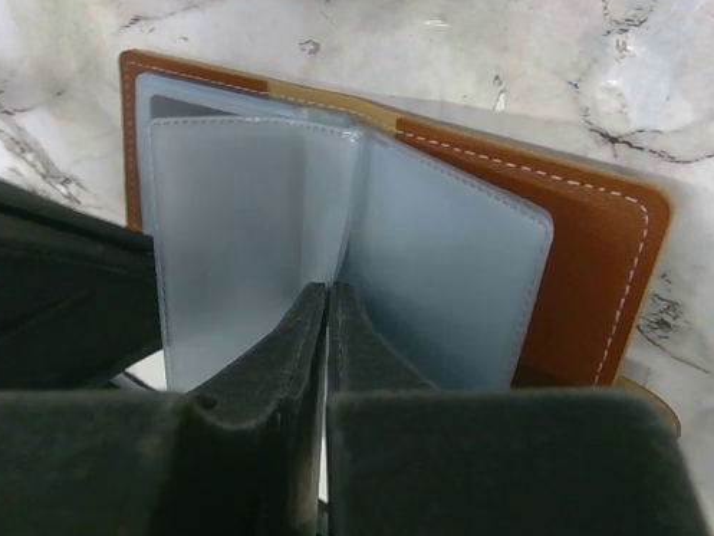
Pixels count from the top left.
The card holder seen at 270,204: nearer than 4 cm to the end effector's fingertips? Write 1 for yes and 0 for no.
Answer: 1
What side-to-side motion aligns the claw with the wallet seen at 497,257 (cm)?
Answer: right by 3.4
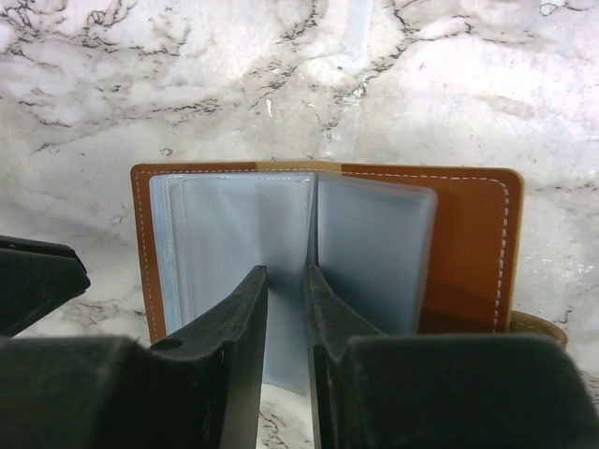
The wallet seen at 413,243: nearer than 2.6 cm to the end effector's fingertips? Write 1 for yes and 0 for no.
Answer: 0
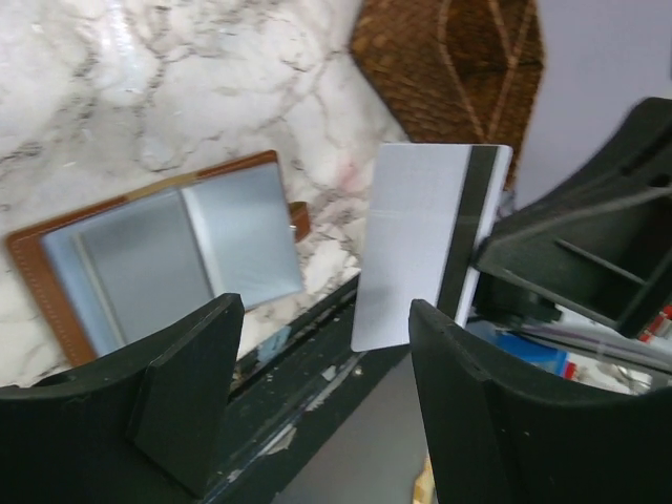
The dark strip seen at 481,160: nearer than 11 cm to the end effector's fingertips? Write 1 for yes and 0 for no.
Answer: 1
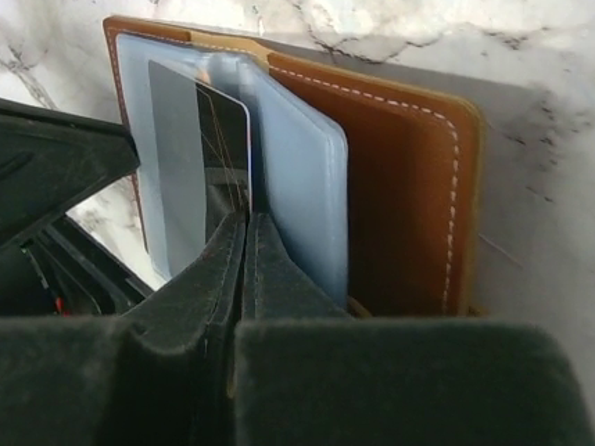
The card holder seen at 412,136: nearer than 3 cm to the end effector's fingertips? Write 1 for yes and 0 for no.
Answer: 0
